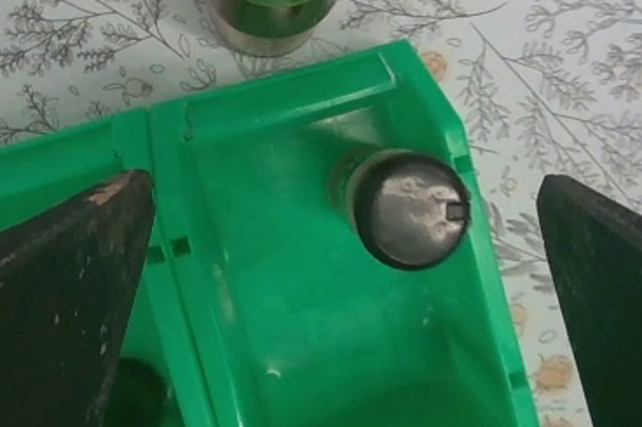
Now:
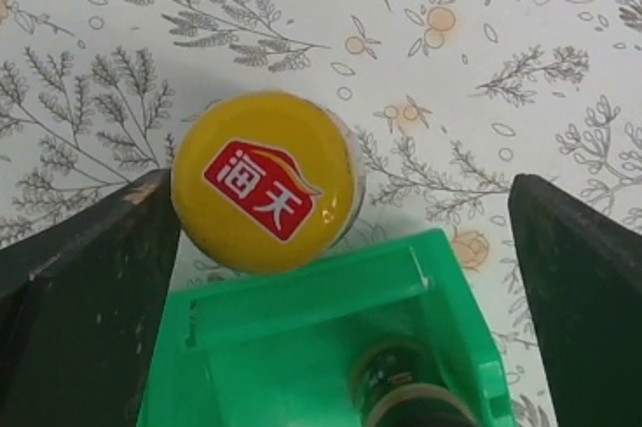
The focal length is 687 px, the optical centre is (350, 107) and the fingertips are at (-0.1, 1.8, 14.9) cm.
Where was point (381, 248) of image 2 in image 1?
[352, 56]
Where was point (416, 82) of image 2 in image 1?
out of view
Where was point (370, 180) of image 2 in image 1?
[339, 7]
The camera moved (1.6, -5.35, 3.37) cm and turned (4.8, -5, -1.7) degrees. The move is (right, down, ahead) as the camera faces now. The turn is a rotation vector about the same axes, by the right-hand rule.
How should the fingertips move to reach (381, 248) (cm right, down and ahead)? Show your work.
Same point in image 1: (352, 56)
Lens distortion: small
With the camera's turn undone = (352, 56) rotated by (-4.8, 5, 1.7) degrees = (413, 115)
Disparity in y = 115 - 248 = -133 px
Pixels from centre = 115 - 107 = 8 px
Depth = (focal length * move down - pixels from centre * move ahead) / disparity = (687 * (-5.35) - 8 * 3.37) / (-133) = (-3675.45 - 26.96) / (-133) = -3702.41 / (-133) = 27.8 cm
Right of the camera = (x - centre x) * depth / focal length = (381 - 350) * 27.8 / 687 = 1.3 cm
Down from the camera = (y - centre y) * depth / focal length = (248 - 107) * 27.8 / 687 = 5.7 cm
From the fingertips = (right, down, depth) - fingertips = (1.3, 5.7, 27.8) - (-0.1, 1.8, 14.9) = (1.4, 3.9, 12.9) cm
Is that point where the fingertips would close? no
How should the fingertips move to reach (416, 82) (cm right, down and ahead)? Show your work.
Same point in image 1: out of view, so can't triangulate
Depth ~ 31.6 cm
Right of the camera = (x - centre x) * depth / focal length = (416 - 350) * 31.6 / 687 = 3.0 cm
Down from the camera = (y - centre y) * depth / focal length = (82 - 107) * 31.6 / 687 = -1.1 cm
From the fingertips = (right, down, depth) - fingertips = (3.0, -1.1, 31.6) - (-0.1, 1.8, 14.9) = (3.1, -2.9, 16.7) cm
Is that point where the fingertips would close? no
